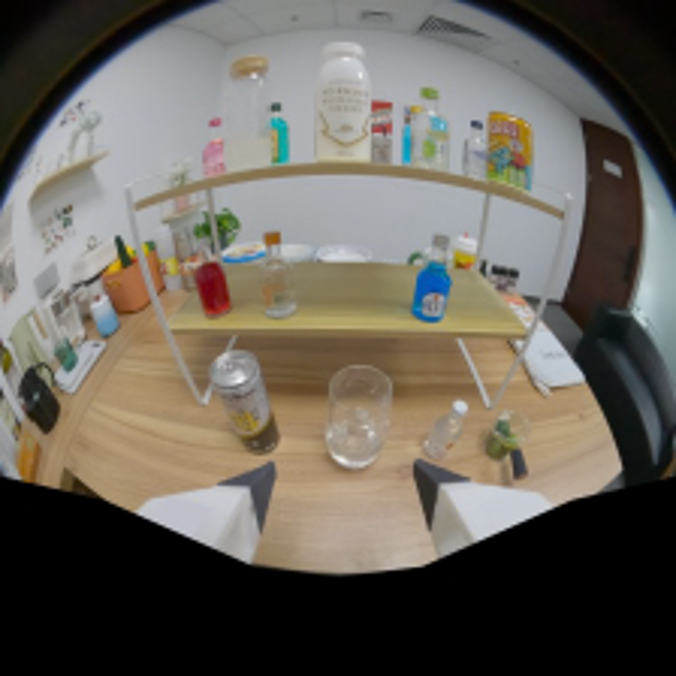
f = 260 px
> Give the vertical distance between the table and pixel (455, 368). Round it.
about 0 centimetres
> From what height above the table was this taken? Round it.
about 32 centimetres
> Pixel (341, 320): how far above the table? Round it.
about 16 centimetres
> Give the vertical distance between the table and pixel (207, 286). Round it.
about 20 centimetres
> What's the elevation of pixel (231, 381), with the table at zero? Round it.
about 14 centimetres
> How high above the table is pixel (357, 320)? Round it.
about 16 centimetres
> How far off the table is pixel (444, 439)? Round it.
about 5 centimetres
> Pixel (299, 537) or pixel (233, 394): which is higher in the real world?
pixel (233, 394)
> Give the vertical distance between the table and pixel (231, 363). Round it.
about 14 centimetres
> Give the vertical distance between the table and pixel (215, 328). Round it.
about 16 centimetres
